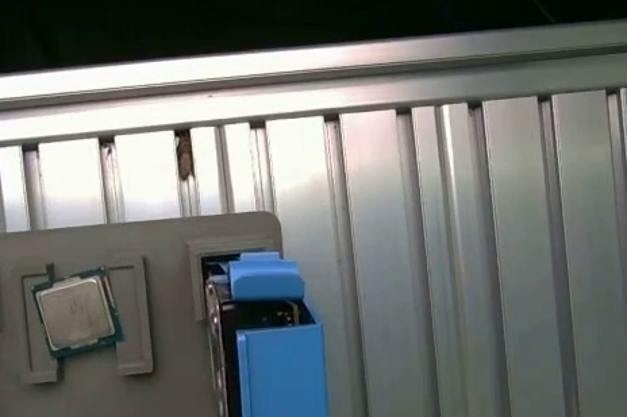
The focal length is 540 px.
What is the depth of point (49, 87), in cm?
27.7
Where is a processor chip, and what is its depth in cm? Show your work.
Pixel: (77, 305)
Opposite edges: (42, 322), (114, 303)
Size in pixels = √((114 − 42)² + (322 − 303)²) = 74 px
Real size ≈ 3.6 cm
Distance = focal length × real size ÷ size in pixels = 540 × 3.6 ÷ 74 = 26.3 cm
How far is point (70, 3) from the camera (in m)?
1.054
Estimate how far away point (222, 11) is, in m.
1.068
